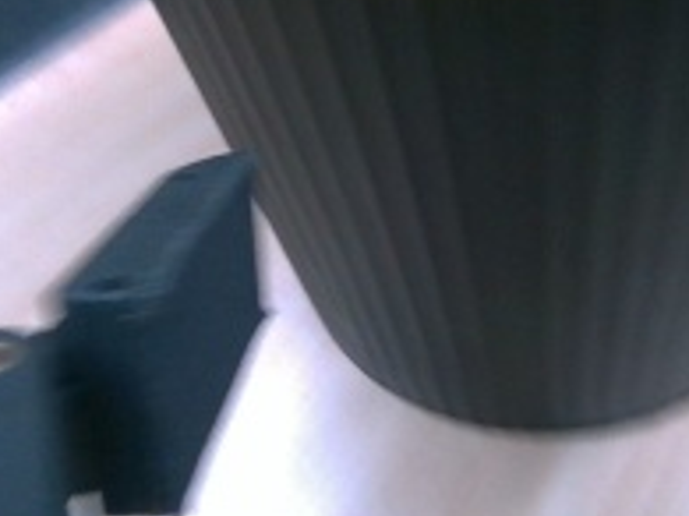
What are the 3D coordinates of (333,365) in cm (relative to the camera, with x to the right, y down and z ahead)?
(-0.3, 3.8, 28.4)

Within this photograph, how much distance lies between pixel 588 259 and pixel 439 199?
3.7 cm

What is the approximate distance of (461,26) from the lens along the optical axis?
0.402 ft

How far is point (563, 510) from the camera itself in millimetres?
233

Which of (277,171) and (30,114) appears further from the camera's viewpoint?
(30,114)

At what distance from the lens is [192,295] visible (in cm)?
8.4

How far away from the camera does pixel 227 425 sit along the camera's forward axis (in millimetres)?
278

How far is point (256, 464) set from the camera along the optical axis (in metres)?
0.266

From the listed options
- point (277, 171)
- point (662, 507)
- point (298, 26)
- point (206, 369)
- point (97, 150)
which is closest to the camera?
point (206, 369)

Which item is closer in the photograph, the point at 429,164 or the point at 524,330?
the point at 429,164

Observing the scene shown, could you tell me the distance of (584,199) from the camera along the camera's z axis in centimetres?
15.3

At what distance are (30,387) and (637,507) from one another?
20.6 cm

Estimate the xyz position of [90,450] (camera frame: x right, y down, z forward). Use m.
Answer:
(-0.025, 0.019, 0.082)

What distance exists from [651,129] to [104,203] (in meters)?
0.282

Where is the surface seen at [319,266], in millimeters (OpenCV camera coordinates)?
(-6, 2, 225)

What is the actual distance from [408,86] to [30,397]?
89 millimetres

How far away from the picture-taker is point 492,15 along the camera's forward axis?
0.120 metres

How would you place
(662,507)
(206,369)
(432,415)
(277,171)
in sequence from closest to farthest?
1. (206,369)
2. (277,171)
3. (662,507)
4. (432,415)

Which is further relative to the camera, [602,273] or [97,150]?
[97,150]

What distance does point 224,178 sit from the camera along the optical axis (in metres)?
0.099

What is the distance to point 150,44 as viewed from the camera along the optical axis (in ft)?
1.462
